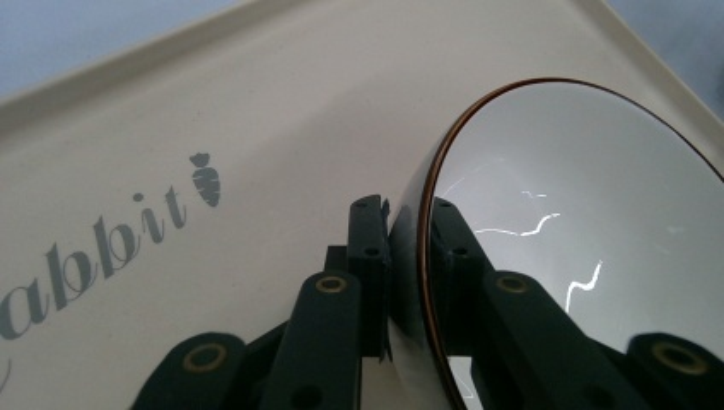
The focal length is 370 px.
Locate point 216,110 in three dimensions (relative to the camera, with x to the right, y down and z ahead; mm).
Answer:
(-53, -34, 135)

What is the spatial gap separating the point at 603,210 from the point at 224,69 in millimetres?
140

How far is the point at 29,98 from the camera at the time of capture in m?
0.107

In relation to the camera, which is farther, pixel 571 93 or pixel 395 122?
pixel 395 122

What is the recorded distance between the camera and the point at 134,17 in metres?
0.139

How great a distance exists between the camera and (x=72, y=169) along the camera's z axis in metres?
0.113

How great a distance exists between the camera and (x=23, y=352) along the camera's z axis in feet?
0.315

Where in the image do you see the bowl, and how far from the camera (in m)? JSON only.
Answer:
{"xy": [564, 222], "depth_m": 0.116}

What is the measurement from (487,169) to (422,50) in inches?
3.57

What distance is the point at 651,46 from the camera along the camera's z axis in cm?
24.9

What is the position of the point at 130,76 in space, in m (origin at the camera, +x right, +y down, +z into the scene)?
(-0.078, -0.043, 0.124)

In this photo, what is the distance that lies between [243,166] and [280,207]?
0.065ft

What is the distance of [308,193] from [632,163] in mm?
101

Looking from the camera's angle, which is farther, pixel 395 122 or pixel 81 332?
pixel 395 122

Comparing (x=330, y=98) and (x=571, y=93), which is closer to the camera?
(x=571, y=93)

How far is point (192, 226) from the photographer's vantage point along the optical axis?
0.392 ft

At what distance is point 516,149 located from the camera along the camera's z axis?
10.9 cm

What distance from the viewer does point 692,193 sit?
99 mm
